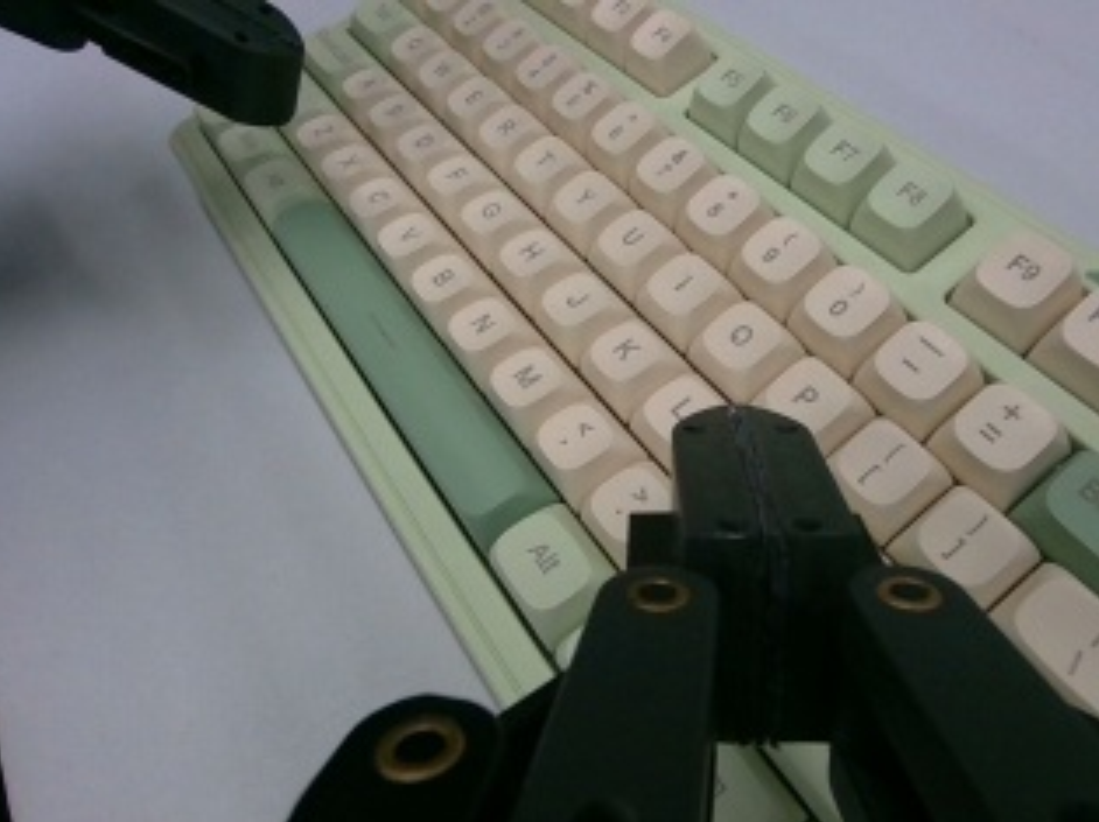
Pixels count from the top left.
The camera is 6.0 in above the table.
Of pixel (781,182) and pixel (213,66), pixel (781,182) is lower.
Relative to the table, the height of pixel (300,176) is 1.1 in.
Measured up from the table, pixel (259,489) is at 0.0 in.
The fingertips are 2.1 in off the table.
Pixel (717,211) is 1.3 in above the table.
